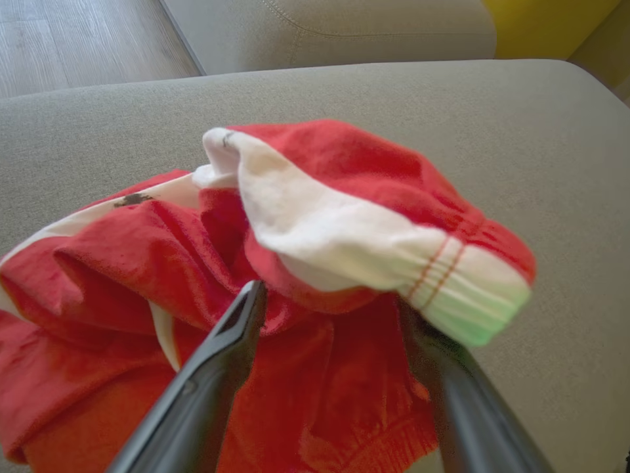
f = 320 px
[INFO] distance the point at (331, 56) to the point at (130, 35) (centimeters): 68.2
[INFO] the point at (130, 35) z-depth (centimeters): 87.6
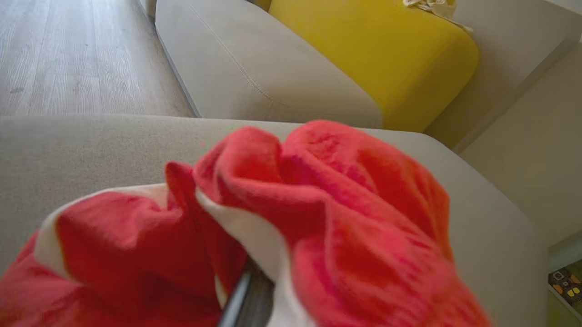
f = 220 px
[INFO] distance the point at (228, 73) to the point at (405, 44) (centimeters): 56.6
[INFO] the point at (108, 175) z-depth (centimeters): 20.2
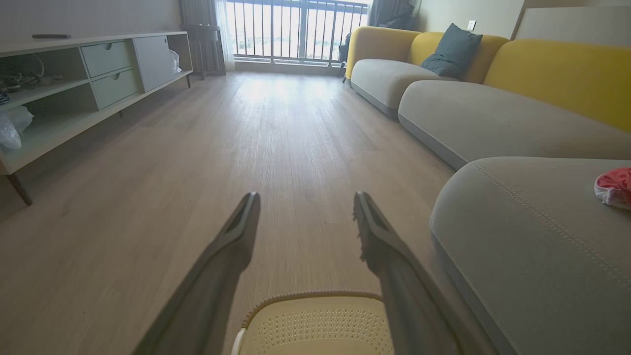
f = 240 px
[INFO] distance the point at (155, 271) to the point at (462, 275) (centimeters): 78.4
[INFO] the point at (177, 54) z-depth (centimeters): 199.0
